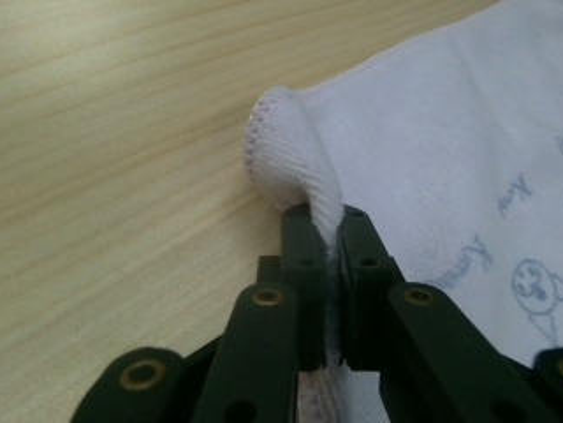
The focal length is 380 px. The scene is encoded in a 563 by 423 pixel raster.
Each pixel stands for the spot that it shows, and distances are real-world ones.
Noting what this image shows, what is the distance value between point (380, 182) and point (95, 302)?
0.087 metres

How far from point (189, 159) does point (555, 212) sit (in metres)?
0.140

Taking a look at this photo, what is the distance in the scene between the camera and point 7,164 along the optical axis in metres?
0.104

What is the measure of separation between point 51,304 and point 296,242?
0.060 meters

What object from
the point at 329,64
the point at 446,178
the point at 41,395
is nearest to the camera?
the point at 41,395

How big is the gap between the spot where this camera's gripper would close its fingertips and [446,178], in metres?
0.053

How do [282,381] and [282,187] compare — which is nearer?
[282,381]

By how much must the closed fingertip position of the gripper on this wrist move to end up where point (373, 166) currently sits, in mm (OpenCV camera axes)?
(19, -21, 11)

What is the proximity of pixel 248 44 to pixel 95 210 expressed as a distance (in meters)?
0.090

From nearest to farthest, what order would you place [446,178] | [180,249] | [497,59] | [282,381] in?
[282,381] < [180,249] < [446,178] < [497,59]

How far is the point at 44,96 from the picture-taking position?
0.386 feet

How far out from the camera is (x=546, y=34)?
0.220m

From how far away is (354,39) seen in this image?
17.2cm

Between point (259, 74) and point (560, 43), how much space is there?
19.2 centimetres

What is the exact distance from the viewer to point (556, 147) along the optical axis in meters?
0.166

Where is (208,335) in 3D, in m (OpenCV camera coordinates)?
(-0.018, 0.031, 0.096)

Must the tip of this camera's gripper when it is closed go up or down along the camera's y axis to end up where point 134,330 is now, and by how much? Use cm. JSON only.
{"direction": "down", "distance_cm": 2.2}

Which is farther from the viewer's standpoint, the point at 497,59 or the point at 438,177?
the point at 497,59

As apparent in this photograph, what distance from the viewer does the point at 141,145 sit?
0.118m

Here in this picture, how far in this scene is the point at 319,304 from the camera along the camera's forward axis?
0.076 meters

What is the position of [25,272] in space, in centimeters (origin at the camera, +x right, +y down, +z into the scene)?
(-6.2, 1.5, 9.2)

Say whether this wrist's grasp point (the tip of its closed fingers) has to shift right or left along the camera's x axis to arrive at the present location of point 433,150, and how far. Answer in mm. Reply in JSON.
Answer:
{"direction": "right", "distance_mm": 48}

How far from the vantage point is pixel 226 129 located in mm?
129

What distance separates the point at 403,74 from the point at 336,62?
31 millimetres

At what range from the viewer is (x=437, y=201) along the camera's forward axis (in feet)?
0.391

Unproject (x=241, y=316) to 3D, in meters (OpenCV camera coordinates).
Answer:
(-0.007, 0.018, 0.065)

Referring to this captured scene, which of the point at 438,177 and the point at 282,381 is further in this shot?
the point at 438,177
